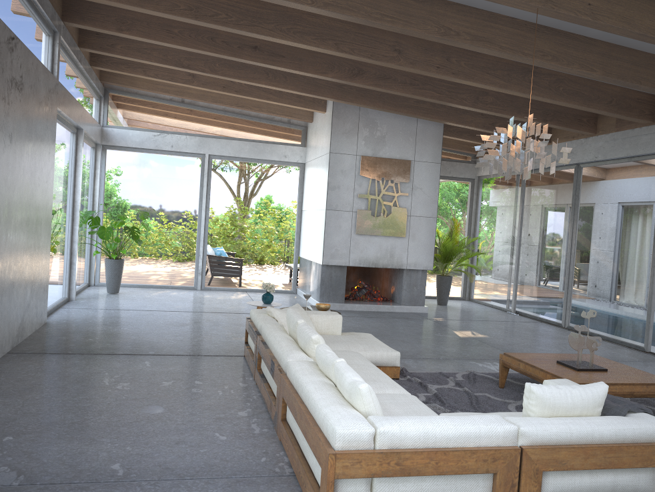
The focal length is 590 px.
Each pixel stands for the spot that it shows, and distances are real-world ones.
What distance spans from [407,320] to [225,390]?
5012 mm

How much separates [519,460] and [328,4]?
14.8ft

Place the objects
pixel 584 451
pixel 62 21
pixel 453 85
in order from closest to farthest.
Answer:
1. pixel 584 451
2. pixel 62 21
3. pixel 453 85

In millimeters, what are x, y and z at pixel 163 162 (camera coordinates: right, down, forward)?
(-3180, -1619, 11490)

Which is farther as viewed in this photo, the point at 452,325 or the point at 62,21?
the point at 452,325

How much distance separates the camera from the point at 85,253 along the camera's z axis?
10.8 meters

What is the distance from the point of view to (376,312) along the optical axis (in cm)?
1021

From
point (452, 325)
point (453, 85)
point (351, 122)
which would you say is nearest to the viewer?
point (453, 85)

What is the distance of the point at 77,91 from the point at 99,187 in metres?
2.56

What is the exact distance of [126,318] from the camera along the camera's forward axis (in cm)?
807

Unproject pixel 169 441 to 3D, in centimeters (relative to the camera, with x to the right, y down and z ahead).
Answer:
(-101, 125, 379)

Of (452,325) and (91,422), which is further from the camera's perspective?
(452,325)

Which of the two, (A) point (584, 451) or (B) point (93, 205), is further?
(B) point (93, 205)

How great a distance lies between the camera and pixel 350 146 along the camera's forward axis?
1013cm

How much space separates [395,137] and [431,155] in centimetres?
72

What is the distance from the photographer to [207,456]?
11.8ft

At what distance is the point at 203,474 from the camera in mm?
3338

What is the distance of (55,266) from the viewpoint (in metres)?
8.32

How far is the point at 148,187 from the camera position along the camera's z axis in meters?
11.4

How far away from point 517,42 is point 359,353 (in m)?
3.65

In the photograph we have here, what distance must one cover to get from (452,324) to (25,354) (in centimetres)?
622

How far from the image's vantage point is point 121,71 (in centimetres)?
965

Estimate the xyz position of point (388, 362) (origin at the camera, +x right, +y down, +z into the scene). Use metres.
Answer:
(0.58, 1.12, 5.66)
